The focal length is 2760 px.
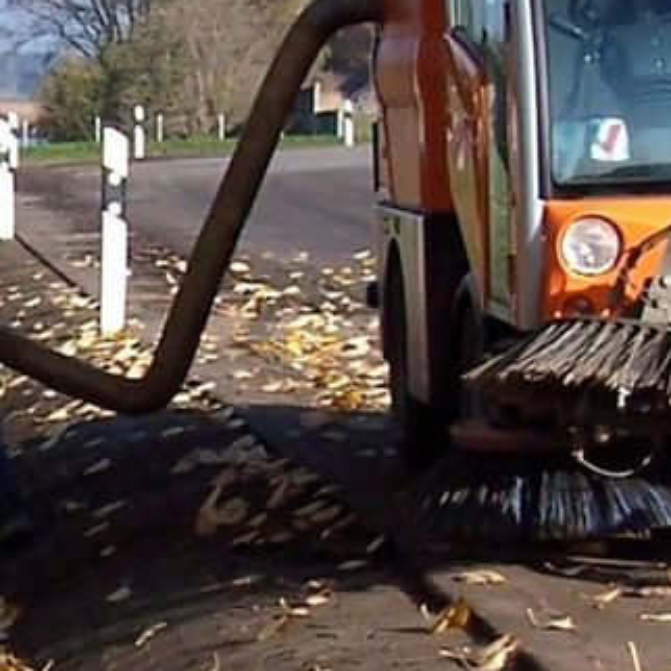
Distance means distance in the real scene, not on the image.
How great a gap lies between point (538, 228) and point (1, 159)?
73.5 ft

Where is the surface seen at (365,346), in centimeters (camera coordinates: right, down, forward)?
(20, 8, 1832)

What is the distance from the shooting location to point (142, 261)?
26574 millimetres

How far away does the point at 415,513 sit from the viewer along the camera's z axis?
398 inches

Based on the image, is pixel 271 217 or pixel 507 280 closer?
pixel 507 280

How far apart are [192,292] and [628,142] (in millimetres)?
3739

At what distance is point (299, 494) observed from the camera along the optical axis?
1178 cm

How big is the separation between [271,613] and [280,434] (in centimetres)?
439

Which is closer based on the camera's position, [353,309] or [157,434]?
[157,434]

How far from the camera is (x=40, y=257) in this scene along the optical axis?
88.7ft

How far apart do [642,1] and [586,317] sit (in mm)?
1275

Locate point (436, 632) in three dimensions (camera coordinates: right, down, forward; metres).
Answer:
(0.32, 0.93, 8.67)

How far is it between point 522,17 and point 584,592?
1.95 meters

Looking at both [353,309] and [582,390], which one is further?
[353,309]

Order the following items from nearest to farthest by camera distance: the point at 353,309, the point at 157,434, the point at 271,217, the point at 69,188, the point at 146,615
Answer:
the point at 146,615 → the point at 157,434 → the point at 353,309 → the point at 271,217 → the point at 69,188

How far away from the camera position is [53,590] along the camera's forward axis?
1178cm

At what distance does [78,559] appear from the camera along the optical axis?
39.4 ft

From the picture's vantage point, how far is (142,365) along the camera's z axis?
17.2 metres

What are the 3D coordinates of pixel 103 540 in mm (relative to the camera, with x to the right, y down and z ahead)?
(-1018, 899, 12103)

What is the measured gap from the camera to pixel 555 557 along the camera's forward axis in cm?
969

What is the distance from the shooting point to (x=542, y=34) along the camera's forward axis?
933 cm

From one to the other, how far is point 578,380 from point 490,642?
0.87m

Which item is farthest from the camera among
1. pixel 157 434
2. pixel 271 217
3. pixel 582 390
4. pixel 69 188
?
pixel 69 188
